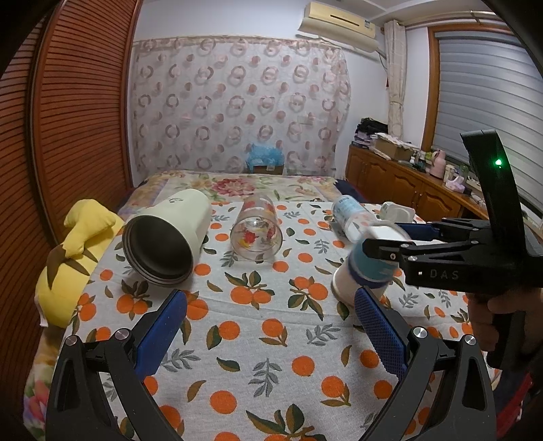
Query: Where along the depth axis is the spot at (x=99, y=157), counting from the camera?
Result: 0.715 metres
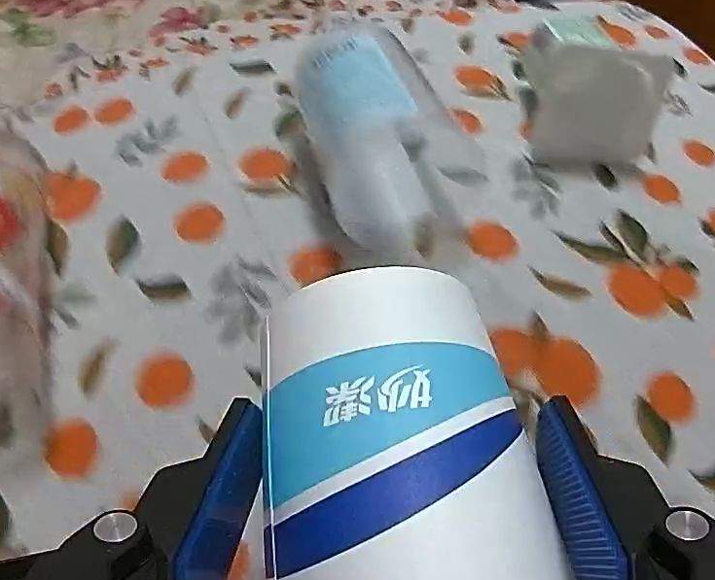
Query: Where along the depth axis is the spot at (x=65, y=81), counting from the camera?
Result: 0.681 metres
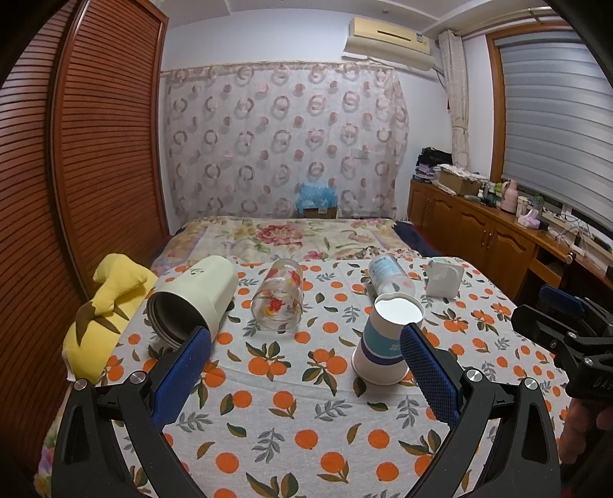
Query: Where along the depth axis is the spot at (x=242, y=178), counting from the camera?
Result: 2.040 metres
